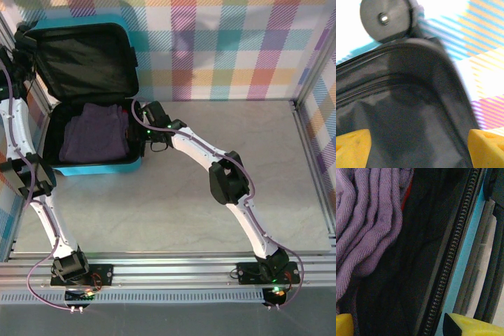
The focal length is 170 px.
**Question:** does the zipper at (453,255) fall within 12 centimeters of gripper tips
True or false?
**Answer:** true

**Question:** Guess how far the handle at (499,242) is from the lens.
**Answer:** 9.1 centimeters

**Question:** The handle at (499,242): how far above or below the gripper axis, as the wrist camera sees it?
**Answer:** up: 4.1 centimeters

